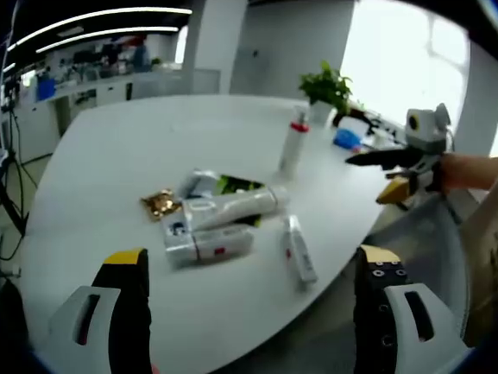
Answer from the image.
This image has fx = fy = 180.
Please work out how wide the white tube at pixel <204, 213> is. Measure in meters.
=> Roughly 0.045 meters.
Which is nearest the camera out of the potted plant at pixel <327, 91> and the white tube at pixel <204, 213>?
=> The white tube.
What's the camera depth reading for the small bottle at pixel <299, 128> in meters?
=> Roughly 0.372 meters.
